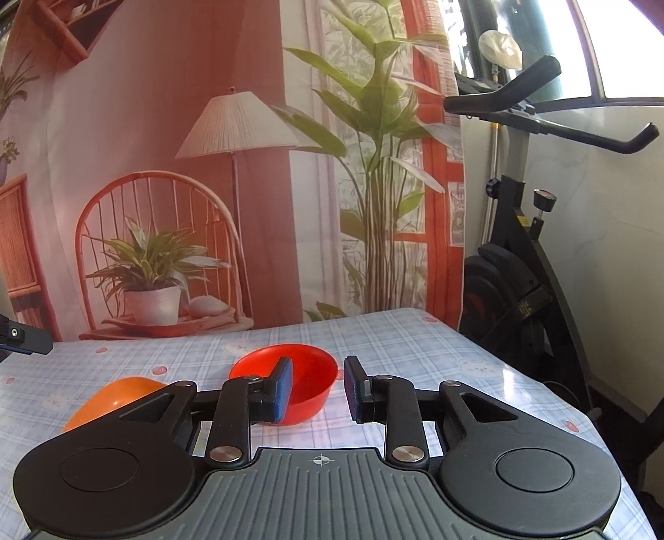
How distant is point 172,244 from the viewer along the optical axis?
0.587m

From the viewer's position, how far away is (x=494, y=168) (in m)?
0.920

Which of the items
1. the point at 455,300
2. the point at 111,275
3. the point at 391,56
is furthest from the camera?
the point at 455,300

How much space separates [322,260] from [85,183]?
0.561 metres

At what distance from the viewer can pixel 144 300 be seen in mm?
613

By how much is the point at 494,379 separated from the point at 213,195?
57.2 cm

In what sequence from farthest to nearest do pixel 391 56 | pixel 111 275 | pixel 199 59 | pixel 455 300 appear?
pixel 455 300
pixel 111 275
pixel 391 56
pixel 199 59

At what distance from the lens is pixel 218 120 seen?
0.515 metres

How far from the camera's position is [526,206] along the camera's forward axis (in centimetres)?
58.4

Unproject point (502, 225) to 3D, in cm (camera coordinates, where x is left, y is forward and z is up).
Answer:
(-44.8, 64.9, 15.5)

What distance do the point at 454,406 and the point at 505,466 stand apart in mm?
27

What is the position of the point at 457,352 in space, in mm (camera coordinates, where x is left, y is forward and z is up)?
(-201, 413, -91)

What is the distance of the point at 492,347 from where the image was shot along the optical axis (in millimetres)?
670

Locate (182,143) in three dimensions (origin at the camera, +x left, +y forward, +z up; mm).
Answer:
(267, 521, 286)

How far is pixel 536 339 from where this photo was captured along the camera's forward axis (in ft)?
1.849

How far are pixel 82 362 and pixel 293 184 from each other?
53.0 cm

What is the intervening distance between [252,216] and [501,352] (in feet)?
2.135

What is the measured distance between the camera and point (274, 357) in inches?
14.53

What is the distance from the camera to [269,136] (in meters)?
0.543

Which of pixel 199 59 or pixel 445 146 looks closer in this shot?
pixel 199 59

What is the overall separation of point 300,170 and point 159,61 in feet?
1.315

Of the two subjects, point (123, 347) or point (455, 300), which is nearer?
point (123, 347)

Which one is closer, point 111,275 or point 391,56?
point 391,56
